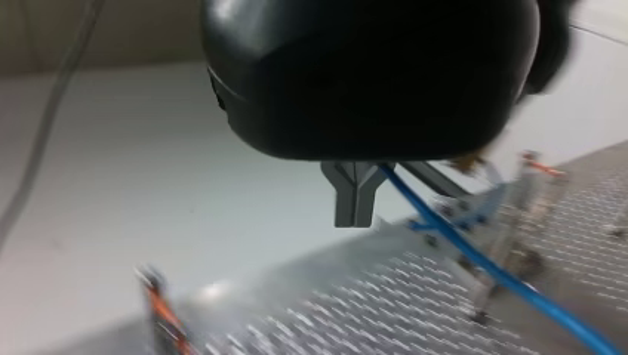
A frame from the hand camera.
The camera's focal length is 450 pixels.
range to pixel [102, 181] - 1631 mm
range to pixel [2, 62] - 2035 mm
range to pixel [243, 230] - 1543 mm
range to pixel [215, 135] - 2010 mm
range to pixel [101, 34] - 2249 mm
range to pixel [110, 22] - 2246 mm
